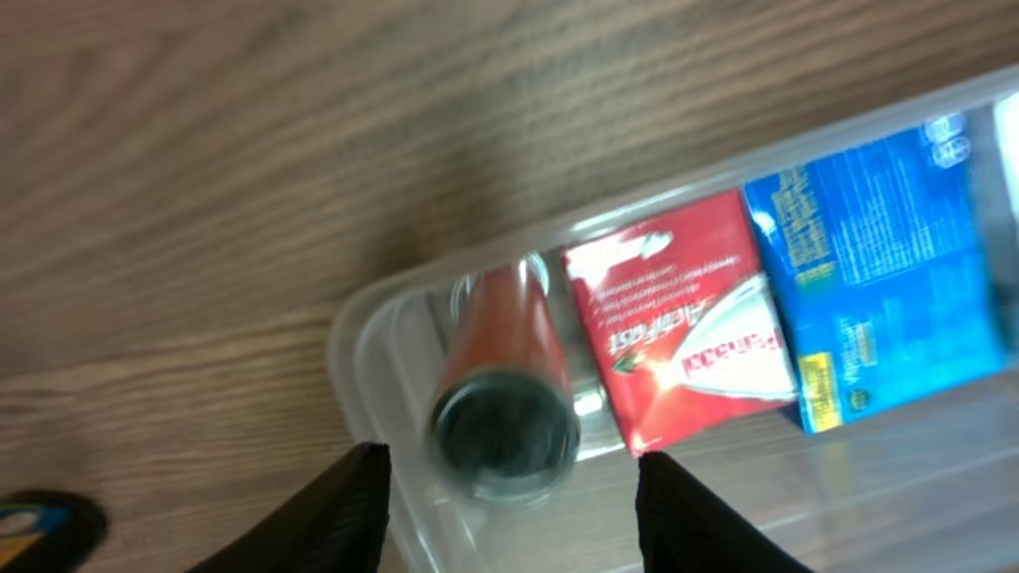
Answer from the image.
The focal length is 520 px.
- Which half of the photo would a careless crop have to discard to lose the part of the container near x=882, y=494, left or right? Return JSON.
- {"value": "right"}
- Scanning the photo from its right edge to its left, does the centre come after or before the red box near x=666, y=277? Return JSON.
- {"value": "after"}
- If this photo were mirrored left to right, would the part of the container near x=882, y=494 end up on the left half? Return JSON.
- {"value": "yes"}
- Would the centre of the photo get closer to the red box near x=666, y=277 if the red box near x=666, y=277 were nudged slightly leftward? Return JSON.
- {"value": "yes"}
